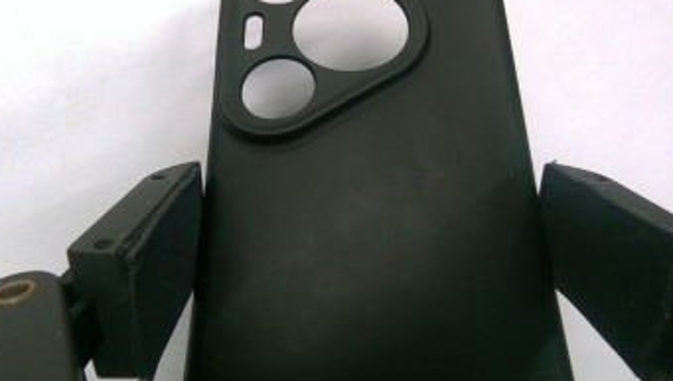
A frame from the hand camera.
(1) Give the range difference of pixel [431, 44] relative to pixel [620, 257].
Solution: ~0.031 metres
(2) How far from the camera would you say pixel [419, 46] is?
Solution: ~0.102 metres
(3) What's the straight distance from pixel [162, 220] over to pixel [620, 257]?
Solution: ~0.079 metres
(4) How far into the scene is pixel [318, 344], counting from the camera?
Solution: ~0.085 metres
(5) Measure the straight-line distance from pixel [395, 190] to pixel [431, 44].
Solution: ~0.038 metres
